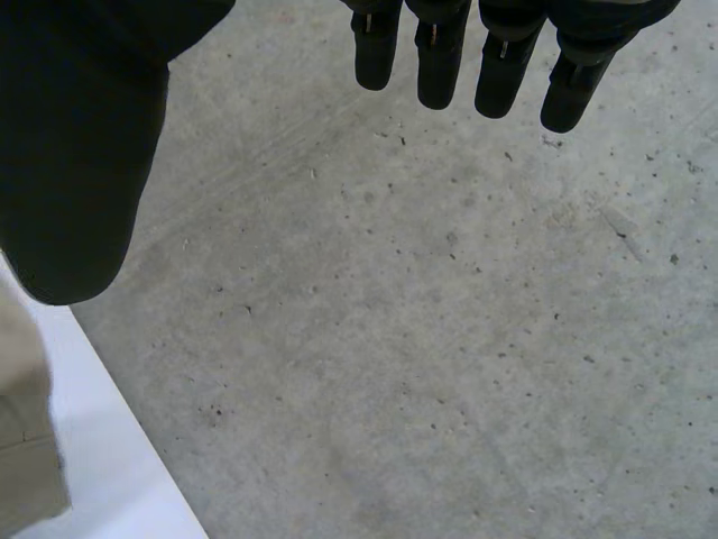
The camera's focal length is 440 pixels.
**Question:** what depth is the spot at (527, 84) at
(in m) Roughly is fine. Answer in JSON.
**Answer:** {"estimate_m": 0.53}

**Question:** Checking: how far is the spot at (494, 356) from my camera right now, in m? Roughly is fine. Answer in JSON.
**Answer:** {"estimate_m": 0.49}

**Question:** the depth at the spot at (425, 425), in m? Roughly is fine. Answer in JSON.
**Answer:** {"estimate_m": 0.48}

**Question:** What is the distance between the camera and the spot at (236, 288), in m? Roughly is fine. Answer in JSON.
**Answer:** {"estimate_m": 0.50}

**Question:** Tell me the distance from the camera to the spot at (570, 422). (in m) Roughly is fine. Answer in JSON.
**Answer:** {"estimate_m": 0.48}

